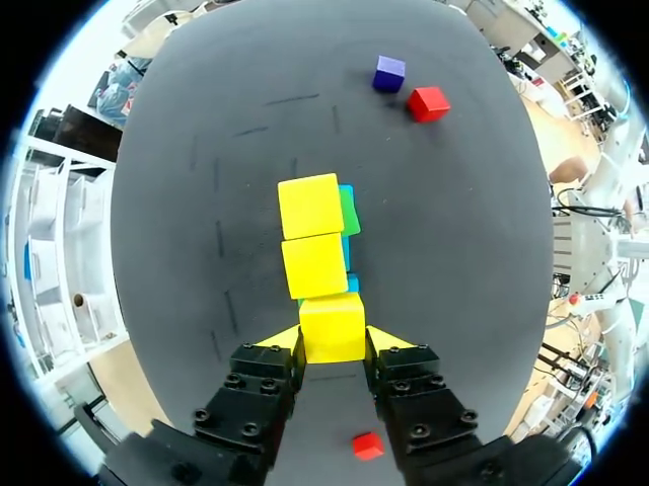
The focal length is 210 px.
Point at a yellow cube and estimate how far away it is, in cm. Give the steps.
Position in the image: (332, 326)
Endpoints: (301, 331), (365, 325)
Size in pixels = √((365 - 301)² + (331 - 325)²) = 64 px
True size ≈ 3.1 cm
Depth = focal length × true size / size in pixels = 210 × 3.1 / 64 = 10.2 cm
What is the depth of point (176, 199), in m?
0.189
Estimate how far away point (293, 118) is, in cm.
19.0
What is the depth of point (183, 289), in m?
0.192
